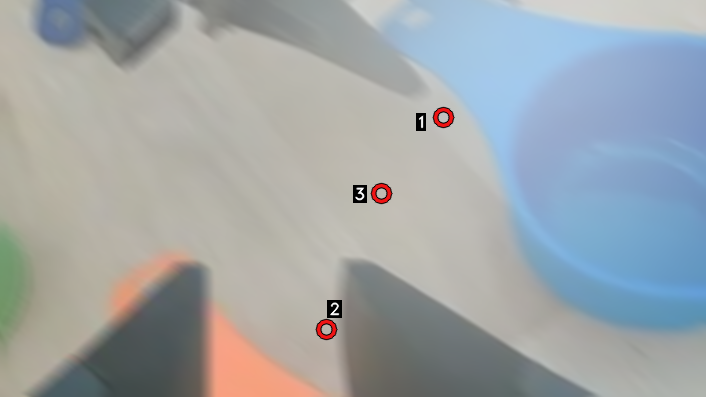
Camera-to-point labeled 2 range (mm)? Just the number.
259
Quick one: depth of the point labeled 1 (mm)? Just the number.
289
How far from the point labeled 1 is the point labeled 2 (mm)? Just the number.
88
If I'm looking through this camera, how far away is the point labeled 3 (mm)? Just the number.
279
